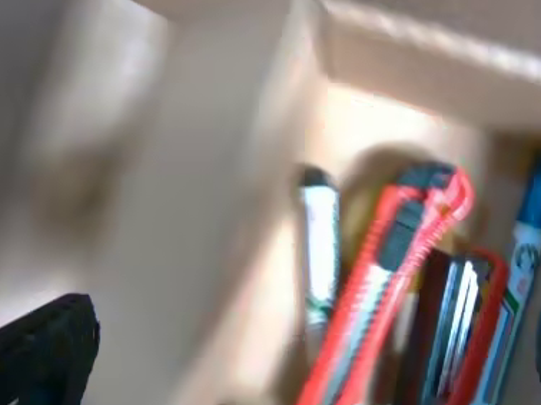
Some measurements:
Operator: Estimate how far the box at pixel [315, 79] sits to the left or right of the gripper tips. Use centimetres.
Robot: Right: 0.4 centimetres.
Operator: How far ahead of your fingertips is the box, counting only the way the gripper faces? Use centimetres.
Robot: Approx. 16.8 centimetres.
